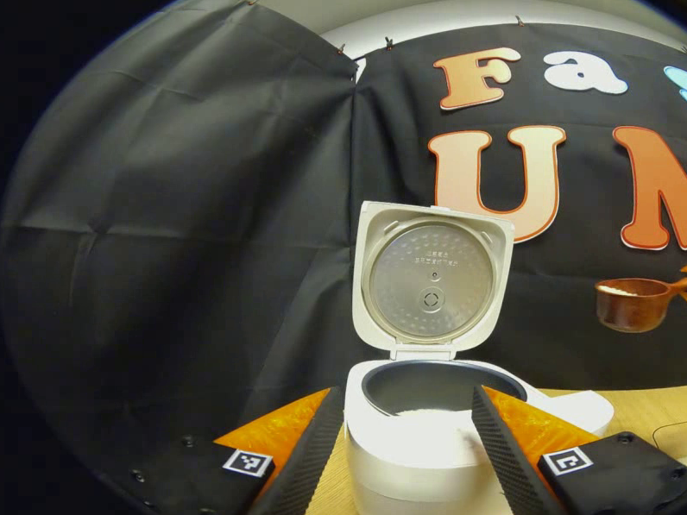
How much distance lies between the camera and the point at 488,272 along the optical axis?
1.234 feet

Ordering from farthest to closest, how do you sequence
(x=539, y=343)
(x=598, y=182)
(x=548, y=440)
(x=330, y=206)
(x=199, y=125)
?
(x=330, y=206) → (x=199, y=125) → (x=539, y=343) → (x=598, y=182) → (x=548, y=440)

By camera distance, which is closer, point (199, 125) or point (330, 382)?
point (199, 125)

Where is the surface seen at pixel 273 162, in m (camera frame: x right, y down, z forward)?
(-0.192, -0.276, 0.665)

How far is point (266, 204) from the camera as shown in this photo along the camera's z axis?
660 millimetres

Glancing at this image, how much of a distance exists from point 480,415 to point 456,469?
0.037m

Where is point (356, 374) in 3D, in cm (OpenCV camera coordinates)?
(1.0, 16.5, 31.6)

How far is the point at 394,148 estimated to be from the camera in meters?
0.788

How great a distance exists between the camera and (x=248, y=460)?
6.5 cm

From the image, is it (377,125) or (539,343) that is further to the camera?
(377,125)

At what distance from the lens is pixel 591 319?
37.5 cm

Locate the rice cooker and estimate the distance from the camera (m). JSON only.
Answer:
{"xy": [422, 467], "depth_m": 0.096}

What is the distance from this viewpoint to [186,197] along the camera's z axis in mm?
510

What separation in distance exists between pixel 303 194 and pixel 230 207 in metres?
0.221

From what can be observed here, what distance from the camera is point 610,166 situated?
0.324 metres

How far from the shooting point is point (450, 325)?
15.71 inches

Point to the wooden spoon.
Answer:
(633, 303)

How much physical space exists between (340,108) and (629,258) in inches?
39.38

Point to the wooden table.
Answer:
(664, 411)

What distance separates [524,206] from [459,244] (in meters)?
0.234
